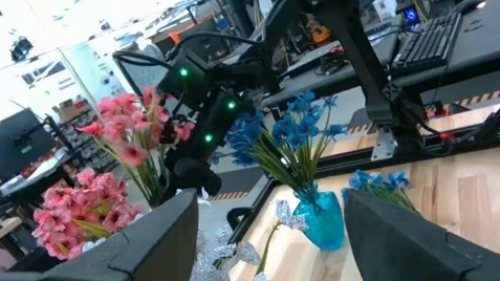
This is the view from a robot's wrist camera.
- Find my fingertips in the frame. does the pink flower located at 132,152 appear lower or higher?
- Higher.
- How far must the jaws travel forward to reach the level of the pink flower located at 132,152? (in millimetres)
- 304 mm.
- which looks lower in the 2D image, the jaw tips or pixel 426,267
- Pixel 426,267.
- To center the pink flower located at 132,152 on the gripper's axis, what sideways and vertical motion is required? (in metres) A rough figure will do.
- Left by 0.15 m and down by 0.10 m.
